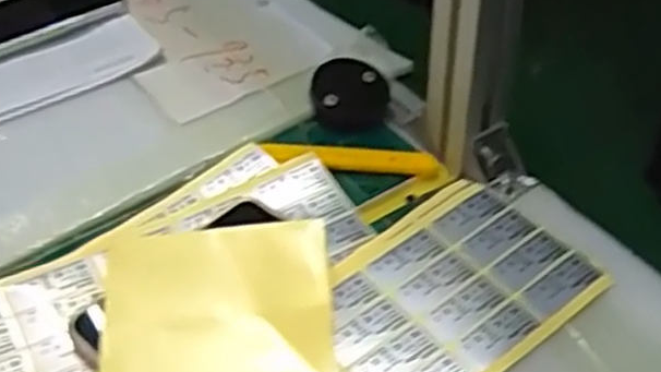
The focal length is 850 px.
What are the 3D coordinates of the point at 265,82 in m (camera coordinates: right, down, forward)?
(-0.050, -0.080, 0.672)

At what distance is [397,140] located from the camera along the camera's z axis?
62.2 centimetres

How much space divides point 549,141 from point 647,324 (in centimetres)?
27.7

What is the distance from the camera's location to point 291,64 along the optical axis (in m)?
0.683

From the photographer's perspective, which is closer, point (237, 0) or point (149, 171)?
point (149, 171)

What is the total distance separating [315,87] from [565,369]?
289 millimetres

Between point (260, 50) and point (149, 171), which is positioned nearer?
point (149, 171)

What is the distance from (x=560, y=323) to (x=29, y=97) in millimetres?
428

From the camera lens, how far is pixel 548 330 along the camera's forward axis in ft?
1.614

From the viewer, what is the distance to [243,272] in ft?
1.523

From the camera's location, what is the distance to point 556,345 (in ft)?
1.592

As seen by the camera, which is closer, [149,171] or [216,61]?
[149,171]

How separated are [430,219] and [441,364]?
115mm

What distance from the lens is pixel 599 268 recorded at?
1.705 ft

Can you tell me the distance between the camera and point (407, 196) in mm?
589

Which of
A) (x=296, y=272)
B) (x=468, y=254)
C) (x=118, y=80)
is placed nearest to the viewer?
(x=296, y=272)

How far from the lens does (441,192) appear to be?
584 mm

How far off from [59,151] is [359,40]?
0.796ft

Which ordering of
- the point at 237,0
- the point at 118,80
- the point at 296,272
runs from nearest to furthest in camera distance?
the point at 296,272
the point at 118,80
the point at 237,0

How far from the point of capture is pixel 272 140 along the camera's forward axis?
0.627 meters

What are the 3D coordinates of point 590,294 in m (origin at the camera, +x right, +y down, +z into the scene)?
(0.158, 0.066, 0.507)

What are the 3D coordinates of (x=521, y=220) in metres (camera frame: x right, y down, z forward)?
(0.125, 0.023, 0.549)

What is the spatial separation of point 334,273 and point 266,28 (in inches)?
10.64
